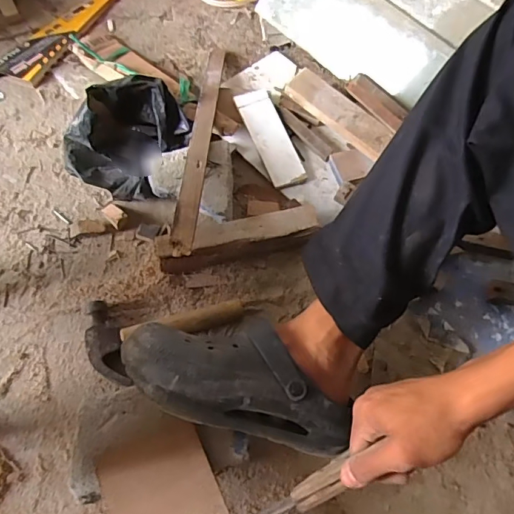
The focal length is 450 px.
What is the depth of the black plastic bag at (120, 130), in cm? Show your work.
Edge pixels: (158, 79), (99, 188)
True span ≈ 19.5 cm
Span in pixels = √((158 − 99)² + (188 − 79)²) = 124 px
Distance = focal length × true span / span in pixels = 450 × 19.5 / 124 = 70.8 cm
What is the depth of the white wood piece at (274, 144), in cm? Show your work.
Edge pixels: (249, 92), (293, 185)
True span ≈ 17.3 cm
Span in pixels = √((293 − 249)² + (185 − 92)²) = 103 px
Distance = focal length × true span / span in pixels = 450 × 17.3 / 103 = 75.6 cm
